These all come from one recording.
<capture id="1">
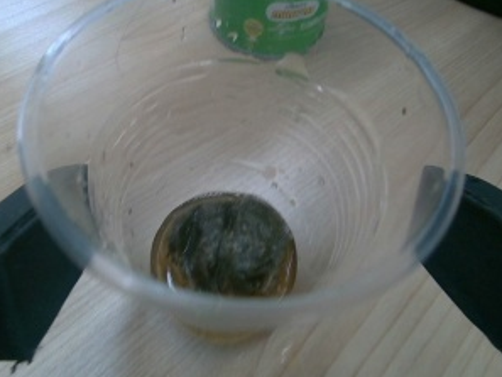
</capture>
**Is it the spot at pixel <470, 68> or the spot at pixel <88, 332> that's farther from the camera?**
spot at pixel <470, 68>

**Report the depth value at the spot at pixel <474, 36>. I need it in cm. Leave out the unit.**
22.7

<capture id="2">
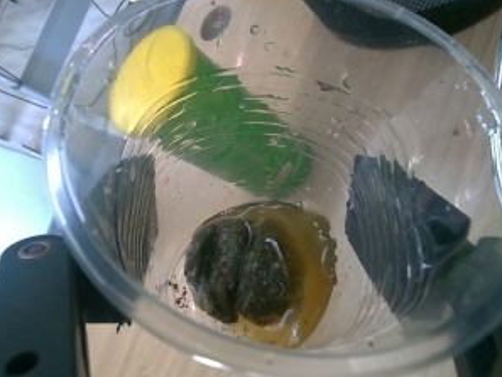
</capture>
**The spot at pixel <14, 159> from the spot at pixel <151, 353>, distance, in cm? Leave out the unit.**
135.4

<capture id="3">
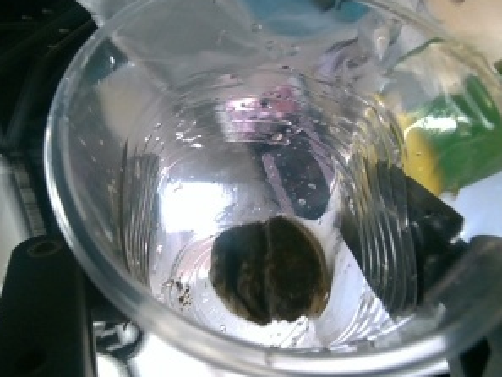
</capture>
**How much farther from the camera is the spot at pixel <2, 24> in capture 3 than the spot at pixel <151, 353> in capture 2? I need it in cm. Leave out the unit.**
39.2

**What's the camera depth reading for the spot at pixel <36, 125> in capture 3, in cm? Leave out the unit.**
79.5

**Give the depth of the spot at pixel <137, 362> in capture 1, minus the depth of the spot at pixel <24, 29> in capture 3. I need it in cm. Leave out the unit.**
-62.5

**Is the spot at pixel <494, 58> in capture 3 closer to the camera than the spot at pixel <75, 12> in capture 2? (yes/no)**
Yes.

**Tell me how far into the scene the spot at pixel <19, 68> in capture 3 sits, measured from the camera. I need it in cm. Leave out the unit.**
76.5

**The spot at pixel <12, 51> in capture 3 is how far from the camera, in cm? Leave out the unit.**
75.7

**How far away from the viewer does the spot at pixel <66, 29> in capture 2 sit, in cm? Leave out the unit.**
166.2

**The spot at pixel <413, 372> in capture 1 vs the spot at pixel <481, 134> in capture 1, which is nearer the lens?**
spot at pixel <413, 372> in capture 1

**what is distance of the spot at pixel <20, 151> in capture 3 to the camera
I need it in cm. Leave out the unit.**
80.8

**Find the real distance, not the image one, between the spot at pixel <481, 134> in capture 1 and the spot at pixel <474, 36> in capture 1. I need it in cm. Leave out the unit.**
7.9

